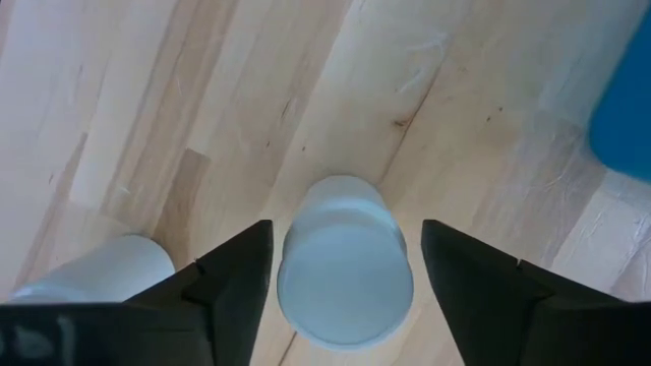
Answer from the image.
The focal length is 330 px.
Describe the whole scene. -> A gripper's dark fingers are on either side of a white, round-capped container on a light wooden surface. Another white cylindrical object is partly visible at the lower left, and part of a blue object shows at the right edge.
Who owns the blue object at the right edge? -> The photo can't tell us that.
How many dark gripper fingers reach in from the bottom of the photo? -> Two dark gripper fingers are visible.
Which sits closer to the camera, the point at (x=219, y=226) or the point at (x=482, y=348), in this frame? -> The point at (x=482, y=348).
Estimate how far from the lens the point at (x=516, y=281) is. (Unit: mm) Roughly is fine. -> 67 millimetres.
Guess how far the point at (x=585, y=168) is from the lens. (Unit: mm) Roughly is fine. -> 145 millimetres.
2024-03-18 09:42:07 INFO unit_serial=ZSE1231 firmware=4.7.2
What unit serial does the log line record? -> The unit serial recorded is ZSE1231.
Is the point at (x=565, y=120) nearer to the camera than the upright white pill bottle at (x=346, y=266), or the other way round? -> The upright white pill bottle at (x=346, y=266).
